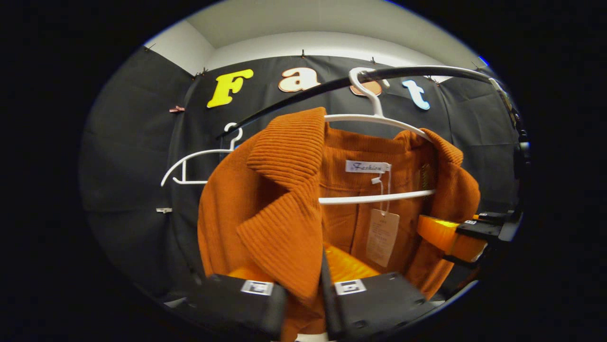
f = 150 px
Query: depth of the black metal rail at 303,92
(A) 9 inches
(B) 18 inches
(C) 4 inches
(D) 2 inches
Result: A
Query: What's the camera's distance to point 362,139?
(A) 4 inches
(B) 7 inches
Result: B
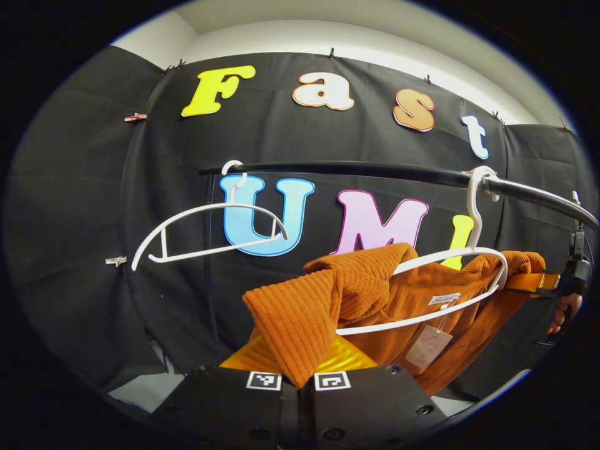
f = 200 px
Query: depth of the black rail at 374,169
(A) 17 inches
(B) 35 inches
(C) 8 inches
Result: C
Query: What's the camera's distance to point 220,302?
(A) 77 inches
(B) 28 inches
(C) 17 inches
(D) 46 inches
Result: B
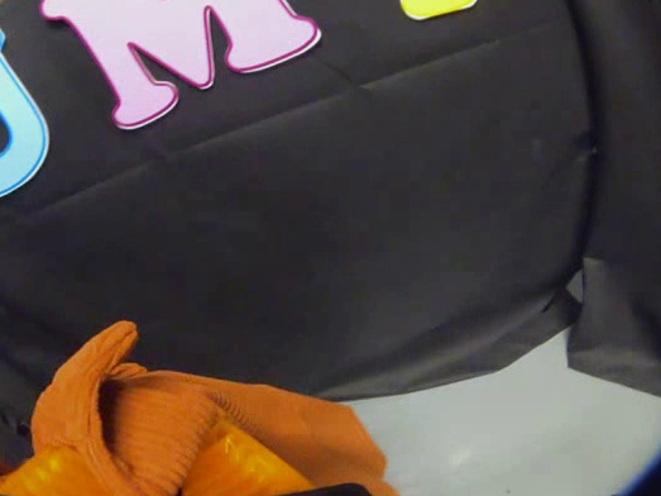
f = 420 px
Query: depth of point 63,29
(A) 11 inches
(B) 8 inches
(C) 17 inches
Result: C
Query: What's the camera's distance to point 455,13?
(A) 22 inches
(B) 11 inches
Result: A
